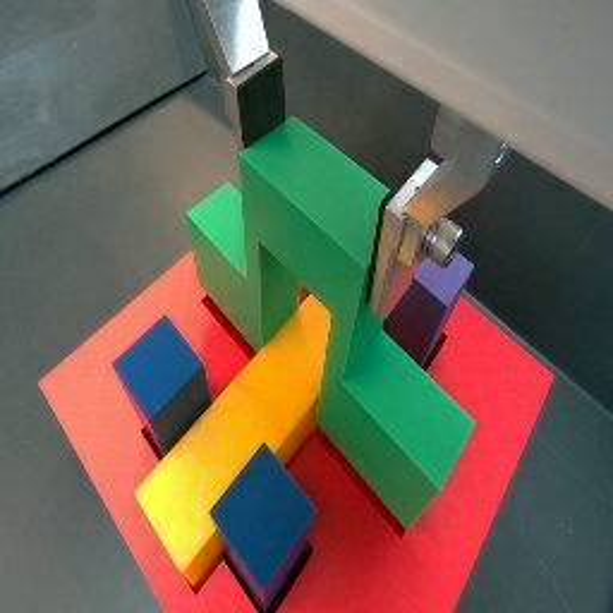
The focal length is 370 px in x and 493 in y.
What's the distance to the spot at pixel (204, 264) from the camera position? -> 224 mm.
For this photo, is the spot at pixel (367, 353) or the spot at pixel (94, 130) closer to the camera? -> The spot at pixel (367, 353).
Find the depth of the spot at pixel (496, 413). -> 226 mm.
I'd like the distance from the camera to the spot at pixel (156, 240). -> 345 mm.
distance camera the spot at pixel (391, 204) -> 106 mm.
Need depth of the spot at pixel (544, 216) from the camera. -> 276 mm.
